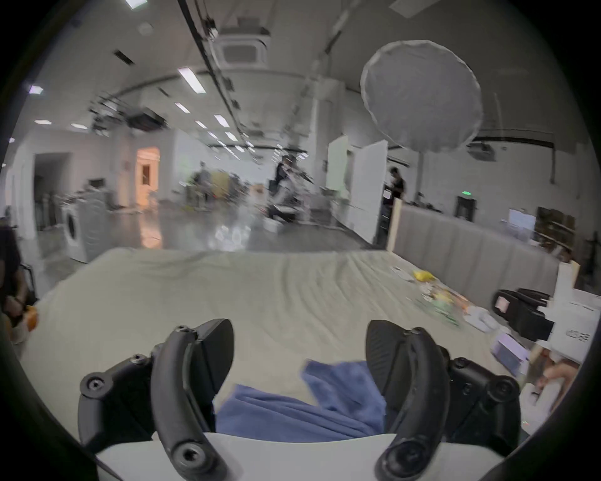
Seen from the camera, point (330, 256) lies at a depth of 1.01 m.
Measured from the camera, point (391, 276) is 0.81 m away.
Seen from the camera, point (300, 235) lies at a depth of 3.19 m.
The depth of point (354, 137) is 5.75 m.
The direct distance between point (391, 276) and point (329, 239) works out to 2.30 m.
